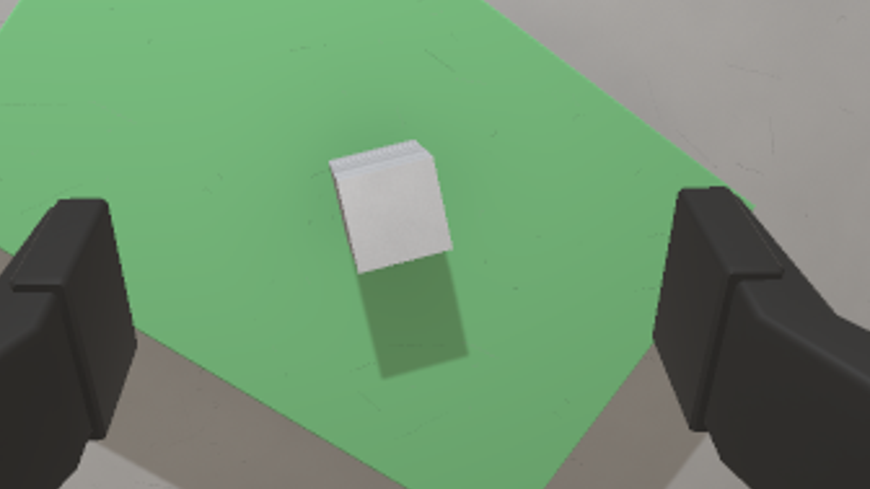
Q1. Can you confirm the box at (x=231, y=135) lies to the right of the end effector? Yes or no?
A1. no

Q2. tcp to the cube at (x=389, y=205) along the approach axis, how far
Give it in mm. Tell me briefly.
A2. The cube at (x=389, y=205) is 101 mm ahead.

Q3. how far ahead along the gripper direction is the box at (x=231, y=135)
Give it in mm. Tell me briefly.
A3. The box at (x=231, y=135): 125 mm.

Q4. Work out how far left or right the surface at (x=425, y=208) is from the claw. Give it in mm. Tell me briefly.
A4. Approximately 12 mm right.

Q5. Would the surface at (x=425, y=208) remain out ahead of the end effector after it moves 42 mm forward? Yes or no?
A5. yes

